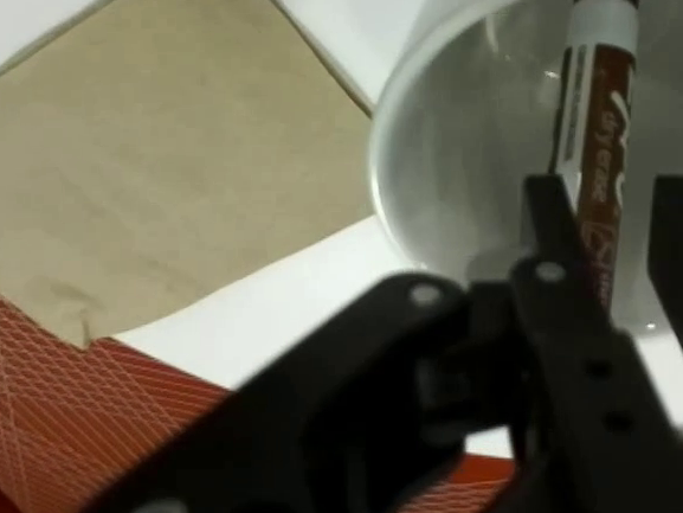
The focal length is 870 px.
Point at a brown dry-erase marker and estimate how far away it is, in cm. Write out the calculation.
Pixel: (604, 120)
Endpoints: (554, 135), (628, 141)
Apparent size = sqrt((628 - 554)^2 + (141 - 135)^2) = 74 px
True size: about 1.6 cm
Distance = focal length * true size / apparent size = 870 * 1.6 / 74 = 18.8 cm
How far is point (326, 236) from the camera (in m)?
0.303
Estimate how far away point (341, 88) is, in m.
0.264
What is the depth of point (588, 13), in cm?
20.1
